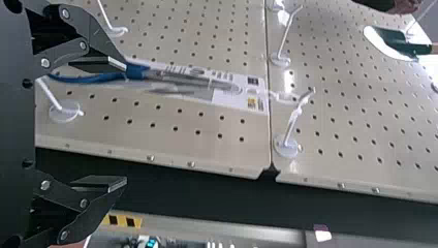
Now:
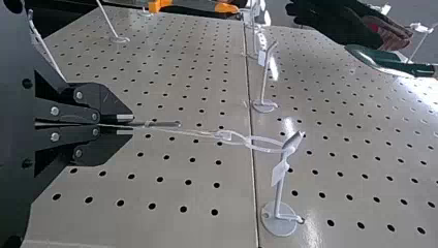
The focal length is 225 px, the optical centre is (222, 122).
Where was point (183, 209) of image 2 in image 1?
[219, 135]
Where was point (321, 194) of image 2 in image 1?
[317, 133]
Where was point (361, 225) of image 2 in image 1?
[340, 154]
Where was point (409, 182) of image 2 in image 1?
[382, 129]
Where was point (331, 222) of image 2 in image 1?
[320, 151]
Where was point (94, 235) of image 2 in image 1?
[161, 148]
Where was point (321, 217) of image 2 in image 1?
[314, 147]
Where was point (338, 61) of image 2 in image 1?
[349, 18]
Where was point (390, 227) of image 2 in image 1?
[360, 157]
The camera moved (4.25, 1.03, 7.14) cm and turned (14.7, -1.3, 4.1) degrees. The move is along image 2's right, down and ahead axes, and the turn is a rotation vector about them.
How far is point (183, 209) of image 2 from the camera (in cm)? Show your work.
Match in image 1: (219, 135)
Lens distortion: small
Corrected for the turn = (219, 135) rotated by (-14.7, 1.3, -4.1) degrees = (227, 195)
Disparity in x = 227 - 183 = 44 px
Pixels from centre = 227 - 222 = 5 px
Depth = (focal length · move right - pixels from centre · move ahead) / disparity = (225 · 4.25 - 5 · 7.14) / 44 = (956.25 - 35.7) / 44 = 920.55 / 44 = 20.9 cm
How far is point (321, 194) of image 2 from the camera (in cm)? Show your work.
Match in image 1: (317, 133)
Lens distortion: small
Corrected for the turn = (317, 133) rotated by (-14.7, 1.3, -4.1) degrees = (330, 186)
Disparity in x = 330 - 321 = 9 px, too small to triangulate
Estimated depth ≈ 23.3 cm
